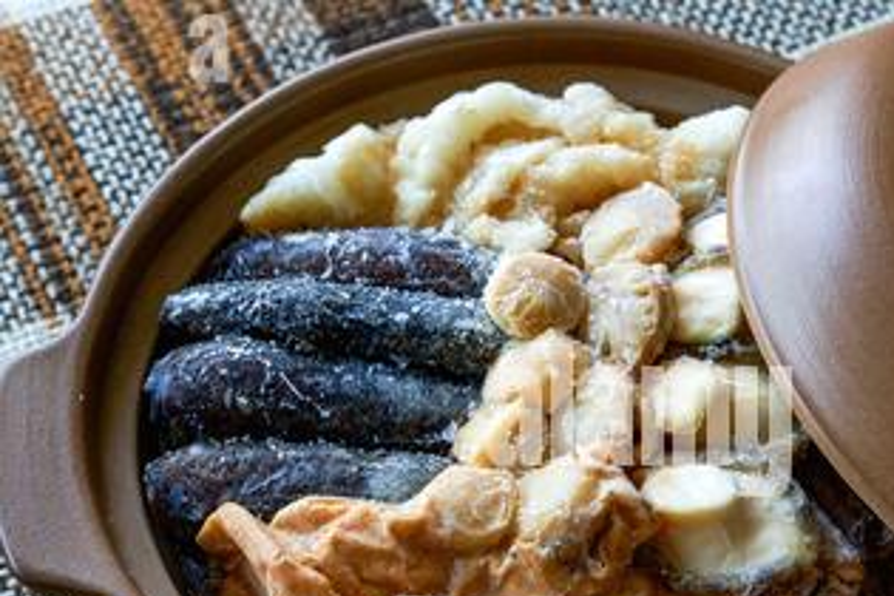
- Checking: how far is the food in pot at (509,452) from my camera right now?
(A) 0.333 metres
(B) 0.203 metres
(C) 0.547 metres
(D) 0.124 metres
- C
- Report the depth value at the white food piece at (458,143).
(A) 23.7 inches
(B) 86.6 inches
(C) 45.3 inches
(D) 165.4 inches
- A
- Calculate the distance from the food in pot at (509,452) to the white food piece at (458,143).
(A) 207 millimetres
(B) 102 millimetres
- B
